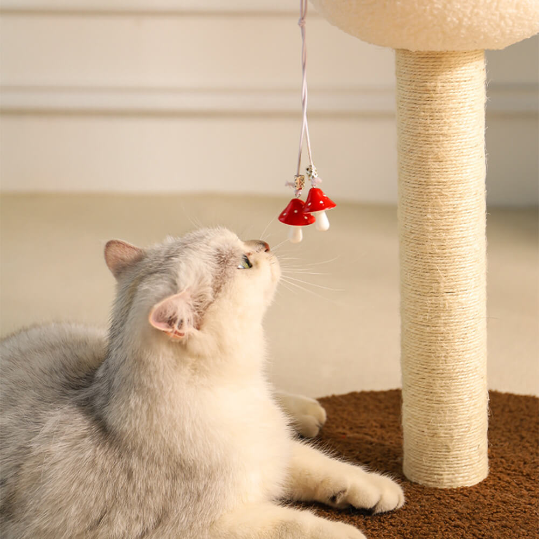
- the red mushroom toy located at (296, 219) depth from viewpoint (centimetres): 80.4
